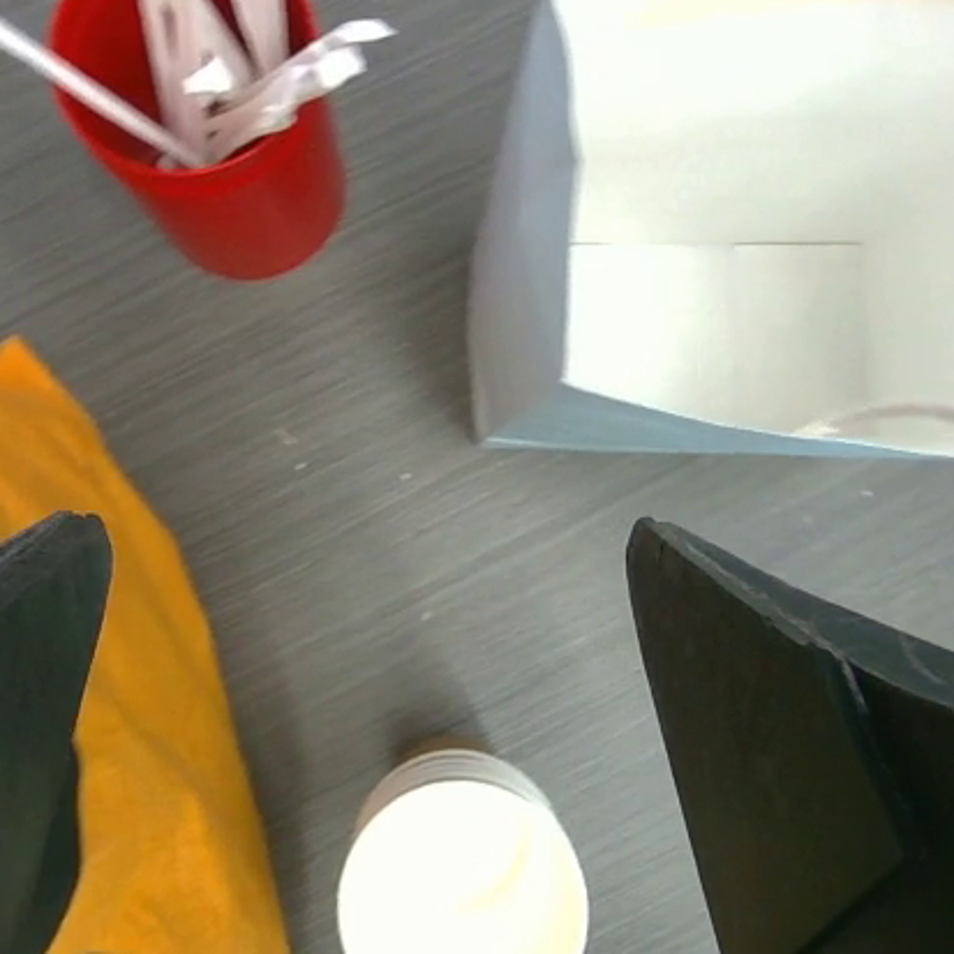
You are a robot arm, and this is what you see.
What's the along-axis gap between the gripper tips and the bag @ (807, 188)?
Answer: About 26.0 centimeters.
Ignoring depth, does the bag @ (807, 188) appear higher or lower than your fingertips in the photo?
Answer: Higher.
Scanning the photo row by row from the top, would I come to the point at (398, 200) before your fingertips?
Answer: Yes.
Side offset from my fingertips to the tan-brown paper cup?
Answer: Right: 3.1 centimeters.
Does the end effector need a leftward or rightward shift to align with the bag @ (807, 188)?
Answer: Right.
